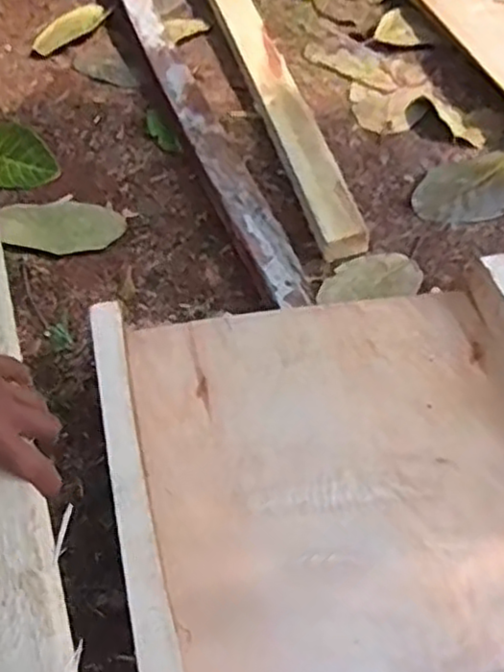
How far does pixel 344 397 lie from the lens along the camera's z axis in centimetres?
78.7

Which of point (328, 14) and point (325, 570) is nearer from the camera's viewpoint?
point (325, 570)

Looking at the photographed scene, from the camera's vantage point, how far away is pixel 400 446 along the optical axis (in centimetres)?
75.3

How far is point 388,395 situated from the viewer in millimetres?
793

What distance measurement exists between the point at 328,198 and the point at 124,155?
33.7 centimetres

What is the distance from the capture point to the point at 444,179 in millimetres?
1134

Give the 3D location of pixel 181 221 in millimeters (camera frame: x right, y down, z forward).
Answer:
(-107, -161, 1053)

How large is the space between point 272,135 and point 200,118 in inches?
4.85

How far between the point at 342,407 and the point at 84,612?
0.350m

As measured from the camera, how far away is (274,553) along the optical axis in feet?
2.191

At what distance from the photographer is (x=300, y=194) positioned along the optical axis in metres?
1.070

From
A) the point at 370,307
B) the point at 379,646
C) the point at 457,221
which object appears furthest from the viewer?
the point at 457,221

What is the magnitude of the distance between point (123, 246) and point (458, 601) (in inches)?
25.24

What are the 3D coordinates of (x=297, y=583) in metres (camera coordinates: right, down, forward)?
(0.043, 0.237, 0.651)

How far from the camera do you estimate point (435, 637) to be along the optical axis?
0.622m

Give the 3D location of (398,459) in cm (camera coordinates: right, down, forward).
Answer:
(14.9, 13.2, 74.3)

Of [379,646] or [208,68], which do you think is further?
[208,68]

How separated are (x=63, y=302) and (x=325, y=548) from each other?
48.3 centimetres

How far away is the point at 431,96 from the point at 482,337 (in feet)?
1.876

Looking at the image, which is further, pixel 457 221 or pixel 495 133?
pixel 495 133

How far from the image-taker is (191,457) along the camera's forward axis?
0.725 m

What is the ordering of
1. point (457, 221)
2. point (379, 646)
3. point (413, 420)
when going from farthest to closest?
point (457, 221) → point (413, 420) → point (379, 646)

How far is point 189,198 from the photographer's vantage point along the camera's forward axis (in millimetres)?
1073
